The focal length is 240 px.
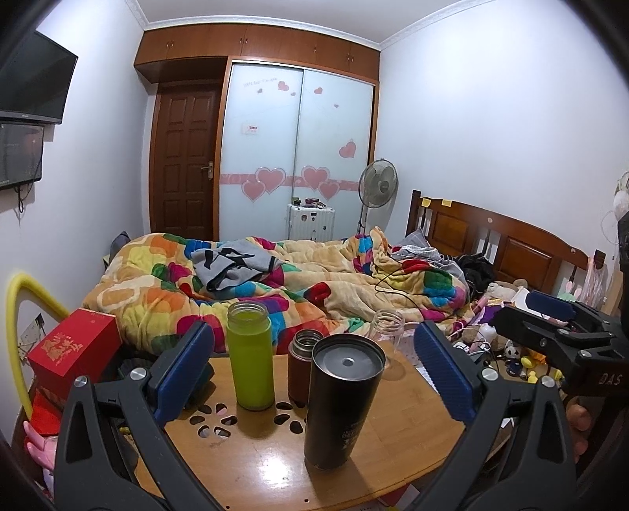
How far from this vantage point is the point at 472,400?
0.06m

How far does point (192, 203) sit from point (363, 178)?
1937 mm

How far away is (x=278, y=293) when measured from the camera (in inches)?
31.29

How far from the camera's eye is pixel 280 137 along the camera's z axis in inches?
81.34

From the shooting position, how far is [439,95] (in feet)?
4.48

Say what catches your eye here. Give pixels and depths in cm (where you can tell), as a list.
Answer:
- colourful quilt [275, 283]
- clear glass cup [387, 328]
- green cup [249, 355]: 29.1 cm
- wooden table [251, 464]
- tall black cup [341, 401]: 17.2 cm
- red box [74, 350]

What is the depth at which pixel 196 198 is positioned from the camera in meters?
2.51

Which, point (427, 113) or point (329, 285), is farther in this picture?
point (427, 113)

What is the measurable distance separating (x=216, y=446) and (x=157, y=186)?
9.469 ft

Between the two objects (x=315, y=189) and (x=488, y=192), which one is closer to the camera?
(x=488, y=192)

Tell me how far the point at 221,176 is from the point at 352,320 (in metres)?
1.86

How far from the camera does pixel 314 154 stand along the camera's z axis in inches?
86.69

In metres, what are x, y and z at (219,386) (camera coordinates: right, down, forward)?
(-0.169, 0.237, 0.361)

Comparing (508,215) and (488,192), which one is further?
(488,192)

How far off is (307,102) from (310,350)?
2307 millimetres

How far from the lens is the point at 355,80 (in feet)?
6.59

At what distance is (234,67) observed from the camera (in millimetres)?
1681

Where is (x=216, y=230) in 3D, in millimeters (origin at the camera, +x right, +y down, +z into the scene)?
(-935, -220, 2172)
